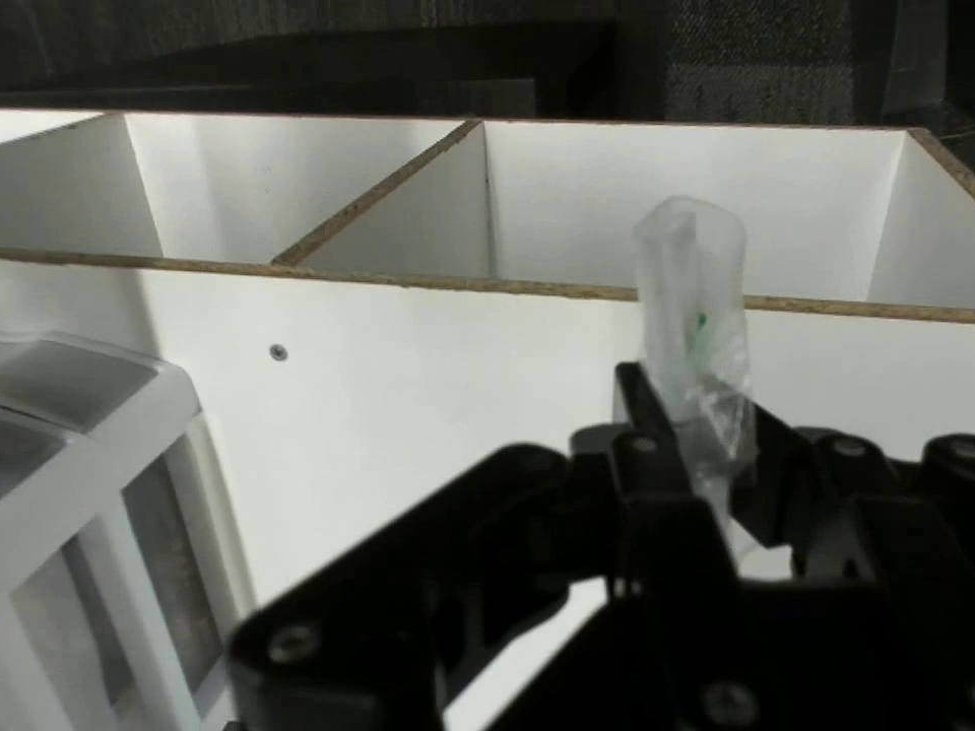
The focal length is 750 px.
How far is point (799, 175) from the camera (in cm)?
52.4
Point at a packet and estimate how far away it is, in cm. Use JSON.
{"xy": [692, 284], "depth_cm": 15.9}
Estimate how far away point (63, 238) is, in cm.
54.9
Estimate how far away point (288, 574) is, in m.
0.371
